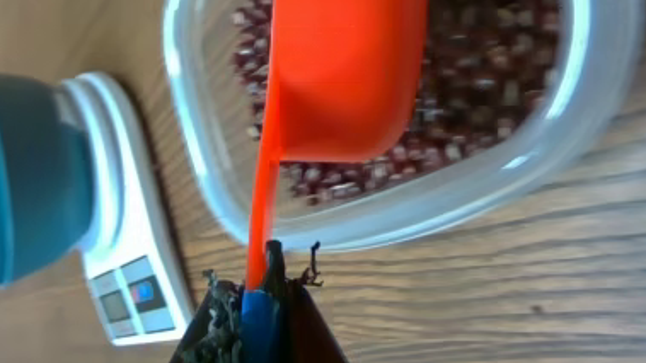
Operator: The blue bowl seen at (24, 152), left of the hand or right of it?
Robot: Left.
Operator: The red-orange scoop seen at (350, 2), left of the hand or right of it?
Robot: Right.
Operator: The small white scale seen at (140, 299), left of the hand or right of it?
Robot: Left.
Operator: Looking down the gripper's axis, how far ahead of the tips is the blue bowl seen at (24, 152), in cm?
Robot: 23.7 centimeters.
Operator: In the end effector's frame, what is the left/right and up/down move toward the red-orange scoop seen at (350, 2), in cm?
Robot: Right 1.4 centimeters, then up 4.7 centimeters.
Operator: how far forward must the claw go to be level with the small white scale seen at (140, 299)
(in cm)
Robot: 24.7 centimeters.
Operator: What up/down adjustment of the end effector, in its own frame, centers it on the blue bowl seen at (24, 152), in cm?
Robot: Down 10.0 centimeters.
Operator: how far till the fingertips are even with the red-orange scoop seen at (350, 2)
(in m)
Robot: 0.030 meters.
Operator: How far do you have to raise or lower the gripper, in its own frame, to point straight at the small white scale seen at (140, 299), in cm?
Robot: Down 23.1 centimeters.
